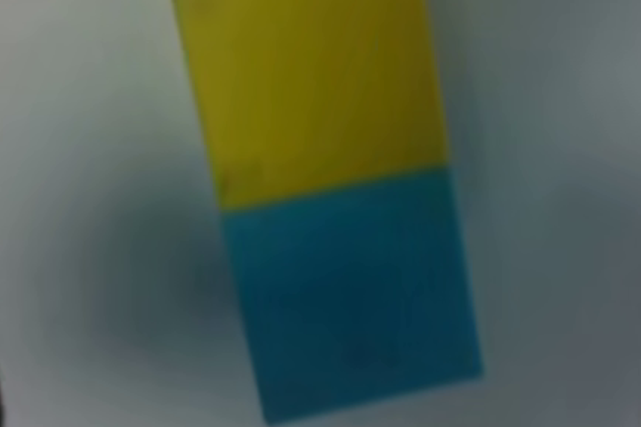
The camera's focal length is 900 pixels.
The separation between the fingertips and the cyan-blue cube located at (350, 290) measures 4.0 cm.
